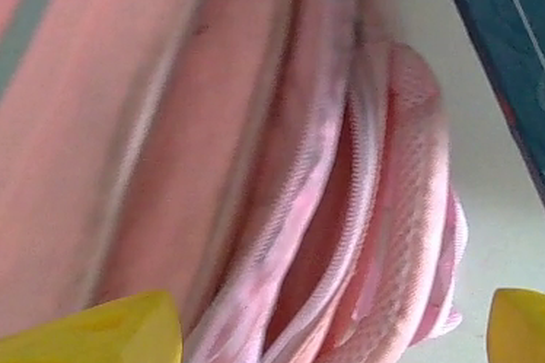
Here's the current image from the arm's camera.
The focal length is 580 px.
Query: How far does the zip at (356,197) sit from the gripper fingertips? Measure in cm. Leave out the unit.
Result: 9.7
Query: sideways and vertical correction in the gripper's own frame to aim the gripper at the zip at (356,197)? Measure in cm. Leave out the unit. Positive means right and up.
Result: (0.8, -3.7)
